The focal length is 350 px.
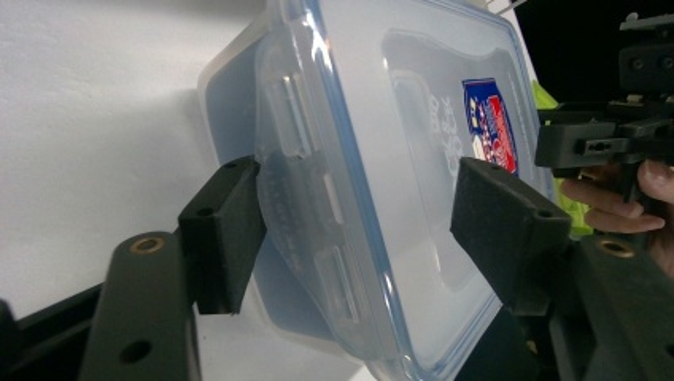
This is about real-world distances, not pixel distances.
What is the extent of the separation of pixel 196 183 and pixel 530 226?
0.109 m

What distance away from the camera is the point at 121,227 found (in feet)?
0.354

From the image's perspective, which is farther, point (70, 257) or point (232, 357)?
point (232, 357)

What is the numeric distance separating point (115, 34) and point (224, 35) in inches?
1.78

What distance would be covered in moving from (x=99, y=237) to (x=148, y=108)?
0.048 m

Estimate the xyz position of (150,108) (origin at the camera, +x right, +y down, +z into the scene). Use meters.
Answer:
(-0.067, -0.029, 0.123)

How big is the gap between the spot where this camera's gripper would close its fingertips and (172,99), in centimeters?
7.6

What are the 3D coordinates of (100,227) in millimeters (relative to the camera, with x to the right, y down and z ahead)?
(-72, 11, 104)

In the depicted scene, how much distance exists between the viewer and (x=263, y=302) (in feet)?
0.442

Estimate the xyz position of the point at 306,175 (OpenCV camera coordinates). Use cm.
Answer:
(-0.8, -0.4, 8.5)

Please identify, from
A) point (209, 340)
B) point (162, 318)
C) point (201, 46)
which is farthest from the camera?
point (201, 46)

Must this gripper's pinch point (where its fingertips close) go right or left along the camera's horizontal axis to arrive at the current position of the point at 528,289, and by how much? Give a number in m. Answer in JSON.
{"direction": "right", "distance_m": 0.038}

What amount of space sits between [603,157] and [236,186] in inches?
8.23

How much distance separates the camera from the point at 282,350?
0.444ft

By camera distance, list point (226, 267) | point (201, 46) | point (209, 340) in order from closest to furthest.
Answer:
point (226, 267) < point (209, 340) < point (201, 46)

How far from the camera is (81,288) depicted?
9.7 centimetres

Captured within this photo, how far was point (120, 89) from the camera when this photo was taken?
11.7cm

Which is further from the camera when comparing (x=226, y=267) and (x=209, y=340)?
(x=209, y=340)

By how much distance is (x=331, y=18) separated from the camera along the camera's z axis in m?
0.093

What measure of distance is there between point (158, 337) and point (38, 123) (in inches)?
3.57

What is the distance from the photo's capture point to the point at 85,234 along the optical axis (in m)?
0.101

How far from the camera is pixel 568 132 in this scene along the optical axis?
0.184 metres

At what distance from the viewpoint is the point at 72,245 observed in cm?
9.8

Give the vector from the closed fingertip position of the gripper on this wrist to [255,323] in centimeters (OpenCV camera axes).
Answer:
(-3.6, 5.5, 2.3)

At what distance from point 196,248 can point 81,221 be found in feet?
0.186

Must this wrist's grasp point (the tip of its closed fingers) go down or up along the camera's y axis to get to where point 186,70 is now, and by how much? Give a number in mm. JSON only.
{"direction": "up", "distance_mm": 43}

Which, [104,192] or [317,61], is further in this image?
[104,192]
